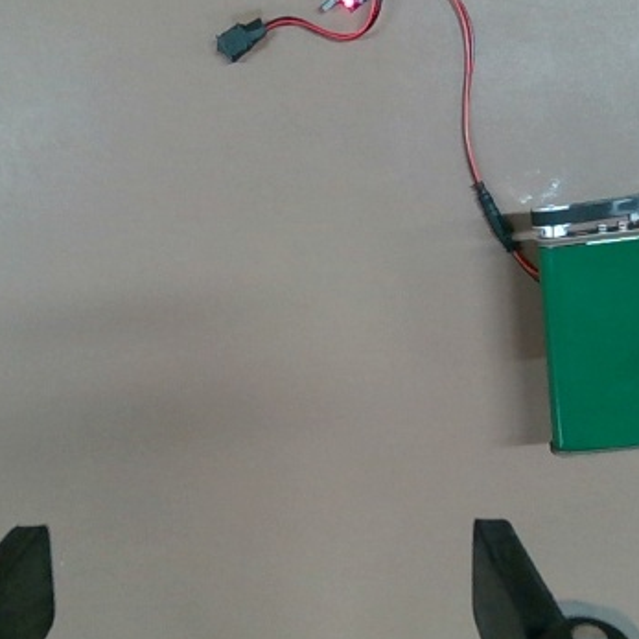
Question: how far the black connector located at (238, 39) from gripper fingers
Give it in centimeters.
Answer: about 43.8 centimeters

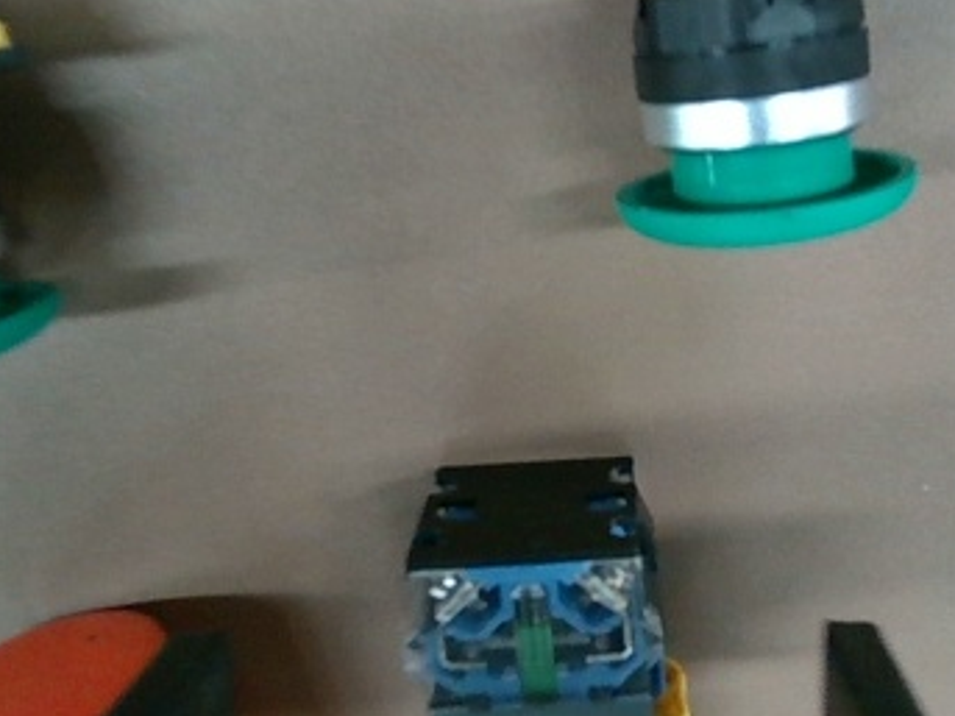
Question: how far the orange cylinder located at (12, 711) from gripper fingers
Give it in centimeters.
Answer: about 7.9 centimeters

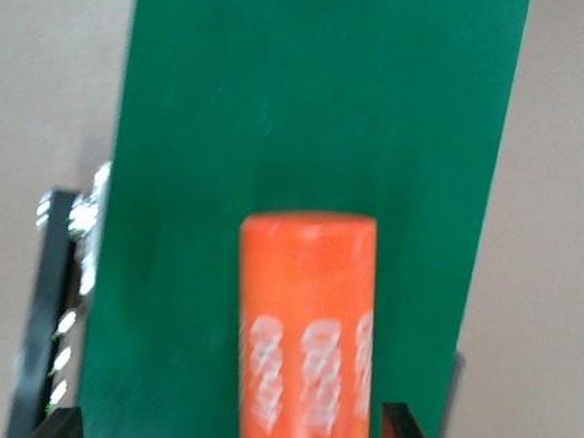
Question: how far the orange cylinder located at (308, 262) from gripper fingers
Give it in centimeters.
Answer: about 5.7 centimeters

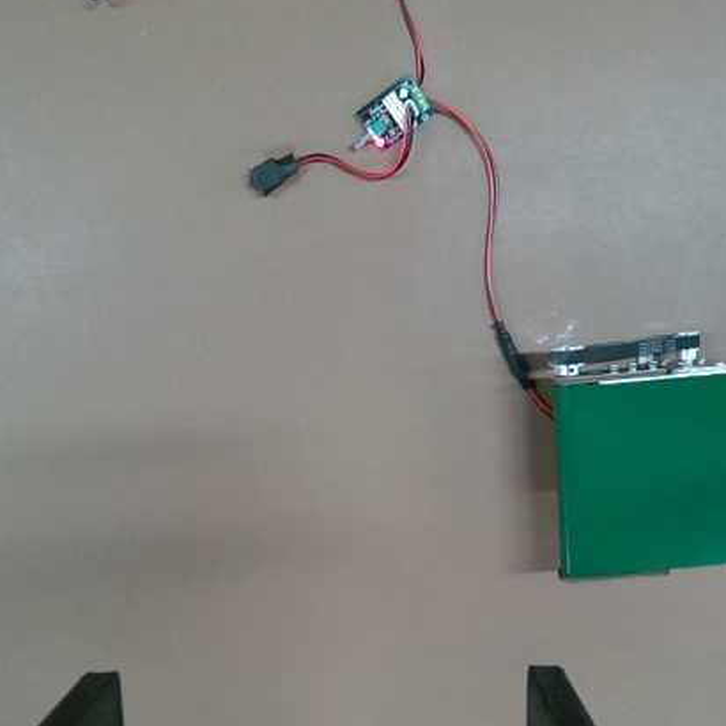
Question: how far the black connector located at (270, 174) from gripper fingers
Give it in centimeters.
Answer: about 44.3 centimeters

